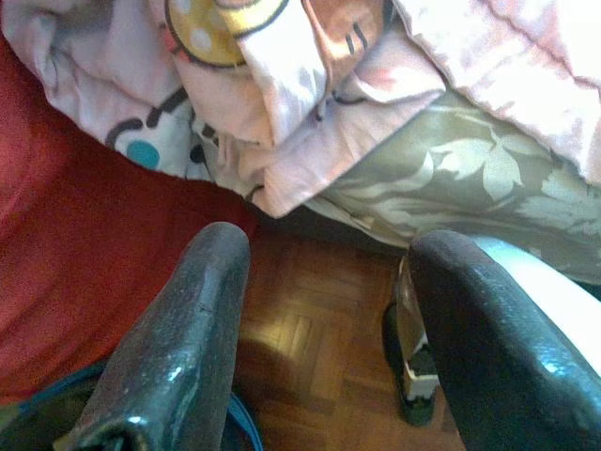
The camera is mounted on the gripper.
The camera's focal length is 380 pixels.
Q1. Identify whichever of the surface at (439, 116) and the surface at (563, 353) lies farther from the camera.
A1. surface at (439, 116)

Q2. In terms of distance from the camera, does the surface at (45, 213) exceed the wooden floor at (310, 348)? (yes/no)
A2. no

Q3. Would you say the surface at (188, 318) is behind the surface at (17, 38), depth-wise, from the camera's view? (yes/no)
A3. no

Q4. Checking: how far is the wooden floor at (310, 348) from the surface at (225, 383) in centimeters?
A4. 64.2

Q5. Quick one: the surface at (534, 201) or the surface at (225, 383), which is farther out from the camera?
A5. surface at (534, 201)

